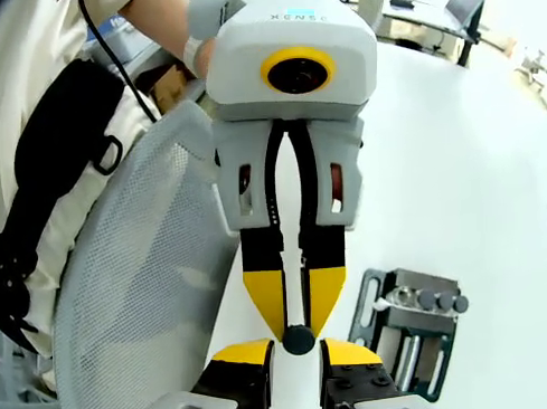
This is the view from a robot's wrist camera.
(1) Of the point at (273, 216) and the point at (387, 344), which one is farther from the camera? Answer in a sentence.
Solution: Comparing how far the point at (387, 344) and the point at (273, 216) are from the camera, the farther is the point at (387, 344).
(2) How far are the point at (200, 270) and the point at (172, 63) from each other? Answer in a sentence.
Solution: As the crow flies, the point at (200, 270) to the point at (172, 63) is 179.2 cm.
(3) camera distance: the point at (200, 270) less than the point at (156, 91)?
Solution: yep
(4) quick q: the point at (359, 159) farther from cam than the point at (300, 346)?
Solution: yep
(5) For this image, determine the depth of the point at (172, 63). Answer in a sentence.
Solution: The picture puts the point at (172, 63) at a depth of 146.9 cm.
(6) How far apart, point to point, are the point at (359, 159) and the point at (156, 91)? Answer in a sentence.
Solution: The Euclidean distance from the point at (359, 159) to the point at (156, 91) measures 157.8 cm.
